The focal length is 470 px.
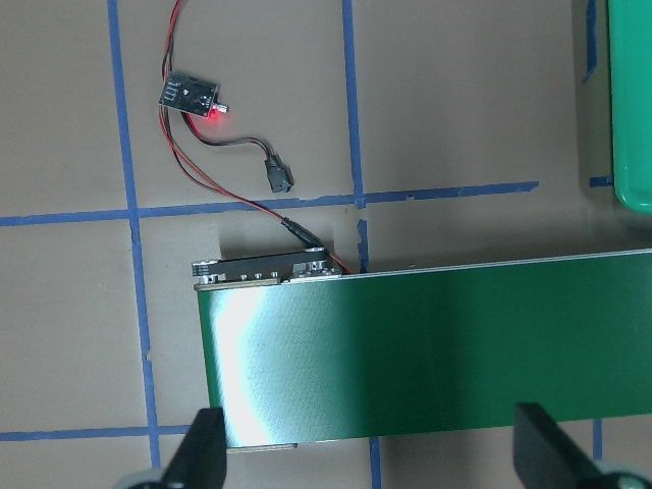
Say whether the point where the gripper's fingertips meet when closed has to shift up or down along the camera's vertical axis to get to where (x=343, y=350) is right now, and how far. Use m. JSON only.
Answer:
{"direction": "down", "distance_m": 0.038}

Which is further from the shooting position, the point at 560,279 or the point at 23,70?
the point at 23,70

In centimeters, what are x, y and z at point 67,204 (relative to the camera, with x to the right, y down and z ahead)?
(-27.7, -4.5, 50.1)

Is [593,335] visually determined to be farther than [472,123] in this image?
No

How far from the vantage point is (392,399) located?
434 millimetres

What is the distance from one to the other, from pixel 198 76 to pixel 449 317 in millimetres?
347

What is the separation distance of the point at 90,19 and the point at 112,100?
8.4 cm

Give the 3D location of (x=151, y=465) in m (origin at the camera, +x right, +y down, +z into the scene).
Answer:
(-0.196, 0.242, 0.522)

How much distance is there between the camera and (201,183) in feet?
1.626

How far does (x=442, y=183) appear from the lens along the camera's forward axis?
1.606 feet

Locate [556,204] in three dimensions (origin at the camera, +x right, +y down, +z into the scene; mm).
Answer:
(236, -44, 489)

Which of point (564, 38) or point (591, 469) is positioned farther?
point (564, 38)

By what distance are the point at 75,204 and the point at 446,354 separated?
1.338 feet

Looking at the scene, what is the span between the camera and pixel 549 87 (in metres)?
0.480

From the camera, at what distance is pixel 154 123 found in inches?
19.36

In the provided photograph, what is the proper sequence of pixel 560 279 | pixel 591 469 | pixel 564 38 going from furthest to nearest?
pixel 564 38, pixel 560 279, pixel 591 469

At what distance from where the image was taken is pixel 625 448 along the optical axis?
506mm

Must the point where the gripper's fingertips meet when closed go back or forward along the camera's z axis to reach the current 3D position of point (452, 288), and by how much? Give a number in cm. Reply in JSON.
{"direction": "forward", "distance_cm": 26.6}

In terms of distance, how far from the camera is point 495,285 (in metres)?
0.425

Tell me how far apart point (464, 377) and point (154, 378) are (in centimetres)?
32.5

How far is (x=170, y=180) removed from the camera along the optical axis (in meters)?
0.496

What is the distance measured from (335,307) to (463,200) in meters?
0.179

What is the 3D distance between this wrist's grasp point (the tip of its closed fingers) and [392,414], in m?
0.295

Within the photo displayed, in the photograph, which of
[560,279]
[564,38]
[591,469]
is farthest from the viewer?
[564,38]

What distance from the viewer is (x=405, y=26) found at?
478 millimetres

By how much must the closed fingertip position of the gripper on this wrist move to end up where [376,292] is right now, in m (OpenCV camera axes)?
(0.031, -0.015, 0.268)

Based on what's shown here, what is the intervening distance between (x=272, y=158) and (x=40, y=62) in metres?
0.262
